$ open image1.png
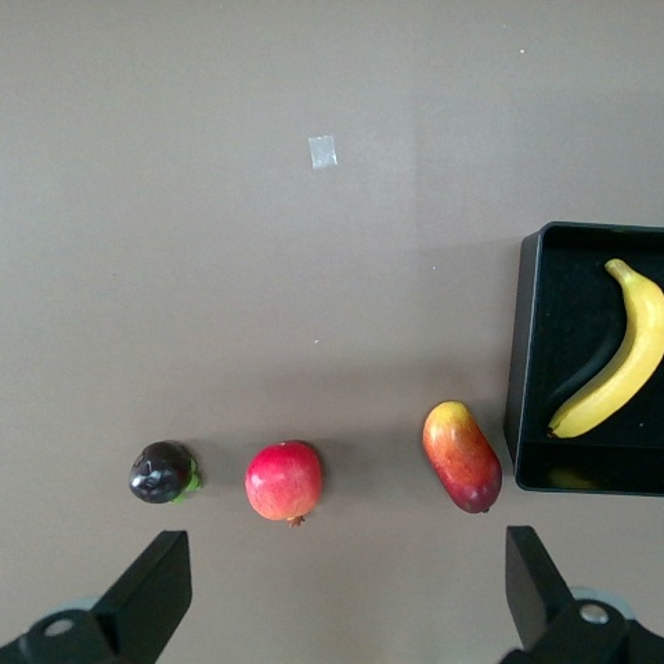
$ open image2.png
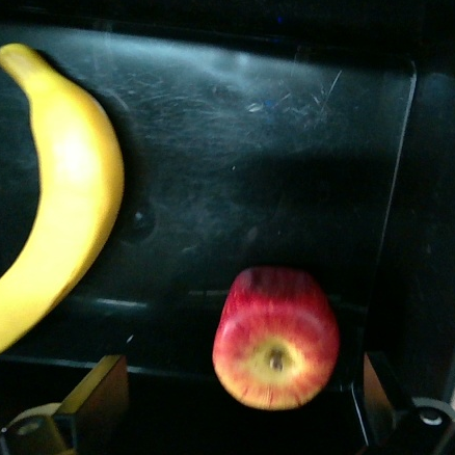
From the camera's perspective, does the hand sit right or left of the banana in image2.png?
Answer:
right
